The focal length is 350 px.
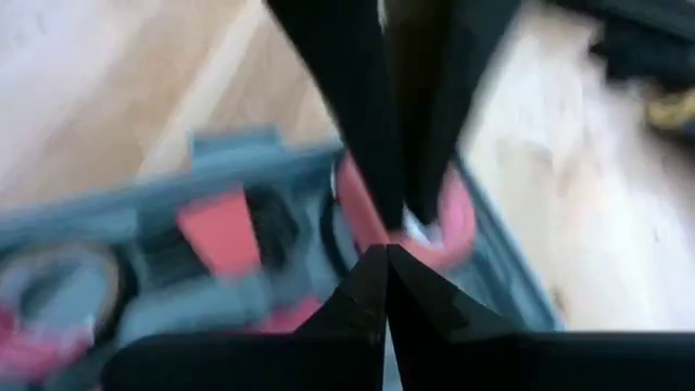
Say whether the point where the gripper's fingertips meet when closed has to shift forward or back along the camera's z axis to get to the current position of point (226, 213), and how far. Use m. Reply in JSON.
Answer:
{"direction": "forward", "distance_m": 0.025}

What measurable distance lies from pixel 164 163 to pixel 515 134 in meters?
0.212

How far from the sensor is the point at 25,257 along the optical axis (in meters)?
0.116

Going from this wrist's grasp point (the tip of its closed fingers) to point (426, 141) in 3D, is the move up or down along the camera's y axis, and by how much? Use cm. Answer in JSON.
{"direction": "up", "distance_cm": 3.0}

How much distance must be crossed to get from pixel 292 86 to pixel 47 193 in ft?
0.432

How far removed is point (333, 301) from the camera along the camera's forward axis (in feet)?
0.223

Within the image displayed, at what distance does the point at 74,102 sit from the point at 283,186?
12.2 cm

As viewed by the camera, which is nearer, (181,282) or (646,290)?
(181,282)

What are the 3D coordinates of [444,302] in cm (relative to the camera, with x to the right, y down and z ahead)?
(1.8, 2.0, 6.8)

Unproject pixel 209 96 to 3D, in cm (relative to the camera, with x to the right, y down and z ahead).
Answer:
(-7.8, -5.6, 19.5)

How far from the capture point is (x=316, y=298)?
4.99 inches

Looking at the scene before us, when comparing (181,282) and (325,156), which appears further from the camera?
(325,156)

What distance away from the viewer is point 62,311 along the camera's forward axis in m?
0.111

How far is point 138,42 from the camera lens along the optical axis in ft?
0.665

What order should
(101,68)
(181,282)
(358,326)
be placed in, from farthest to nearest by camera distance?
1. (101,68)
2. (181,282)
3. (358,326)

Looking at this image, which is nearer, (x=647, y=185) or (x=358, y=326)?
(x=358, y=326)

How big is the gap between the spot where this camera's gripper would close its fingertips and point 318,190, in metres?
0.062

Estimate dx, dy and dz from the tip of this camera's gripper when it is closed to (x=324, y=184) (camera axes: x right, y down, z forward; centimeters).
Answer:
(-2.2, -2.4, 5.2)

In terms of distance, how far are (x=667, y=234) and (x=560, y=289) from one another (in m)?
0.100

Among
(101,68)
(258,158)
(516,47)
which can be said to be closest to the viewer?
(258,158)

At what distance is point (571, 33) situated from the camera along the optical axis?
0.314 metres

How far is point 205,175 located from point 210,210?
0.051 ft

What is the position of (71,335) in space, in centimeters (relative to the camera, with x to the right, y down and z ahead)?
(-8.7, 4.3, 10.8)

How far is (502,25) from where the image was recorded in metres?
0.063

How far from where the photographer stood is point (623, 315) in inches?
7.28

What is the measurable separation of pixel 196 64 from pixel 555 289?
0.235m

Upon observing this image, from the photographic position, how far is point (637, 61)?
288mm
